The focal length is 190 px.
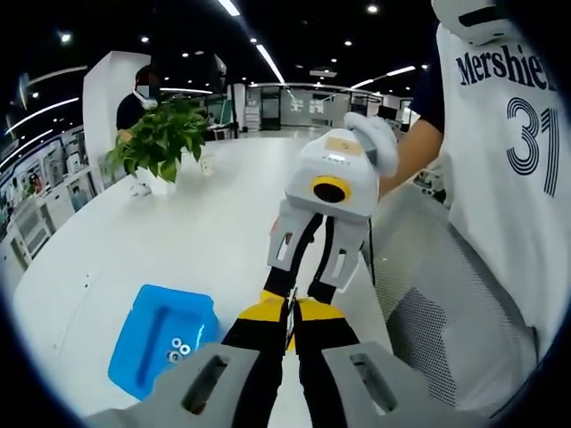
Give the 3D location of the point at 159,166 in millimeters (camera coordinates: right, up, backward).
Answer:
(-405, 152, -474)

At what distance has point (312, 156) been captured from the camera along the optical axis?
11.6cm

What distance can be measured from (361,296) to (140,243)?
0.491 metres

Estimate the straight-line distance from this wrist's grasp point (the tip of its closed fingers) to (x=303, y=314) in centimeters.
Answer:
2.5

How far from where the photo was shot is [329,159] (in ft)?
0.369

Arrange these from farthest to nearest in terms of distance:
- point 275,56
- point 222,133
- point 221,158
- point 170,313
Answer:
point 275,56 → point 222,133 → point 221,158 → point 170,313

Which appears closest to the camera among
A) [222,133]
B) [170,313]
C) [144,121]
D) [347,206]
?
[347,206]

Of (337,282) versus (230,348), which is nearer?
(230,348)

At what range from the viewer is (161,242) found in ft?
1.203

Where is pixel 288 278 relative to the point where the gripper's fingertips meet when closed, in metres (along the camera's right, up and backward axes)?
(-0.004, 0.005, -0.037)

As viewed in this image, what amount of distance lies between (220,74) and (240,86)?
4.902 m

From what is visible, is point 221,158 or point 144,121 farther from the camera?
point 221,158

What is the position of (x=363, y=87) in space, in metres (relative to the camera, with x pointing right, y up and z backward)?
(2.481, 4.225, -4.849)

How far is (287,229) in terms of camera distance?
169 mm

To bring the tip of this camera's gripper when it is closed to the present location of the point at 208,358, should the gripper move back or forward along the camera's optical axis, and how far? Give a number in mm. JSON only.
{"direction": "back", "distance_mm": 70}

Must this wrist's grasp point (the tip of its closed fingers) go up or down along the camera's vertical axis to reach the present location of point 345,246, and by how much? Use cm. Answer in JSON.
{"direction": "up", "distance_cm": 3.1}

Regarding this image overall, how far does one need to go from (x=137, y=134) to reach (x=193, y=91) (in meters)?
5.660

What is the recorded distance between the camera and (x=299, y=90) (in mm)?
5200

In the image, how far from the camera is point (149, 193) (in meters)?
0.597

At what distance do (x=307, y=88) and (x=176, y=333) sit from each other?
6605 millimetres

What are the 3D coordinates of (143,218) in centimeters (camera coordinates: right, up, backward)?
(-44.5, -0.9, -45.0)

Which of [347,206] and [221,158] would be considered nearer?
[347,206]

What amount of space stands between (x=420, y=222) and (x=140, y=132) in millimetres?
771

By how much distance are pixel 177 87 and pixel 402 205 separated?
6.046 m

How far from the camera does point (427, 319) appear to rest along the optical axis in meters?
0.190

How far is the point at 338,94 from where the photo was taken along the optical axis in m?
5.159

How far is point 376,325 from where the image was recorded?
0.220 metres
